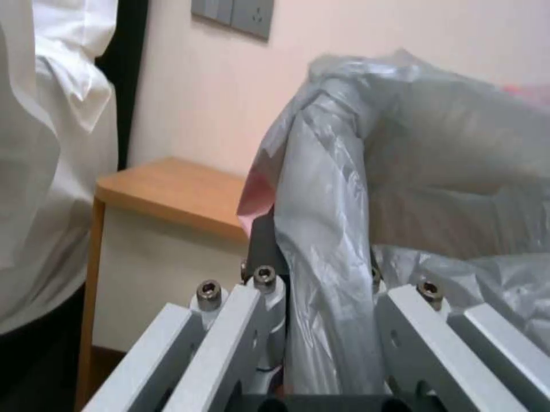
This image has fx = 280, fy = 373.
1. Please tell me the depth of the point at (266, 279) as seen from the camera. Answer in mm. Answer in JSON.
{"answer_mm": 96}
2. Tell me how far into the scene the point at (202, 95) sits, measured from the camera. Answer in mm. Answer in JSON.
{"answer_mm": 629}
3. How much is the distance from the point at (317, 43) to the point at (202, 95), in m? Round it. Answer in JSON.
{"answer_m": 0.27}
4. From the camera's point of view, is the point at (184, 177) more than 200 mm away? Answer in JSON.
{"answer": true}
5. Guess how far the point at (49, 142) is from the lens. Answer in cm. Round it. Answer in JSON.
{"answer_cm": 18}
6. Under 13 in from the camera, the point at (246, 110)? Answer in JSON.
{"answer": false}
